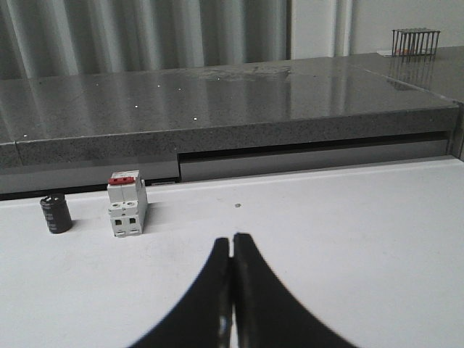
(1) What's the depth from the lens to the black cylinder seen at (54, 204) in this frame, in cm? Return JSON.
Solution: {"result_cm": 46.5}
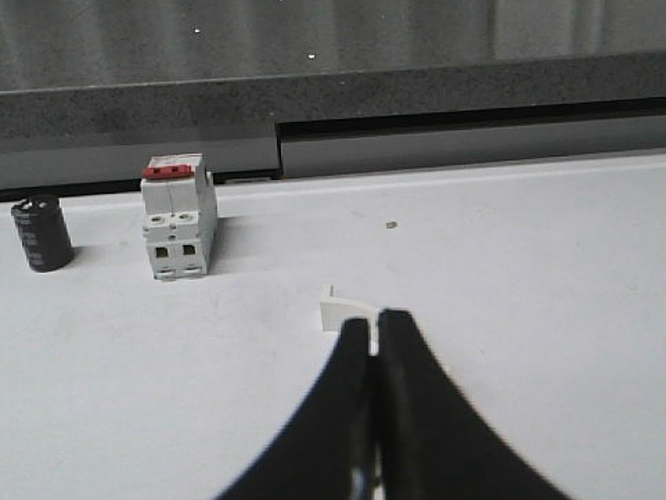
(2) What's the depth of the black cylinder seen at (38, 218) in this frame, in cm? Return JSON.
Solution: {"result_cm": 46.2}
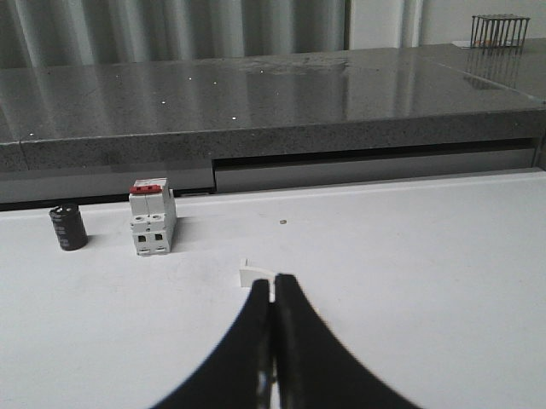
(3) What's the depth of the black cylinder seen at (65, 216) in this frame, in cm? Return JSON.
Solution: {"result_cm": 46.2}
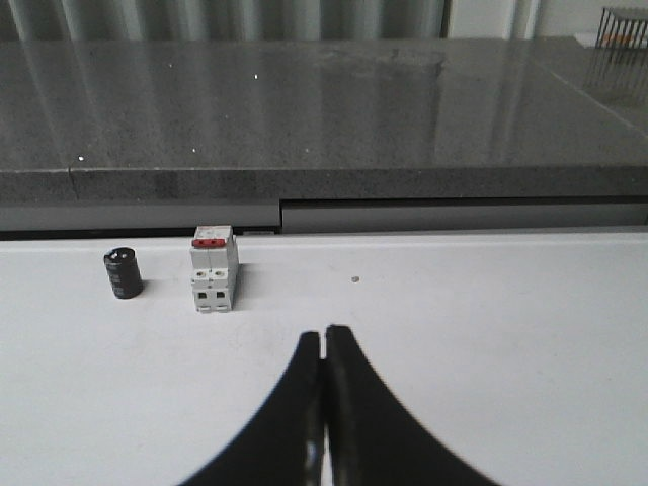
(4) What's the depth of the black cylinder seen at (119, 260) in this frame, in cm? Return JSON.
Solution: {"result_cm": 50.4}
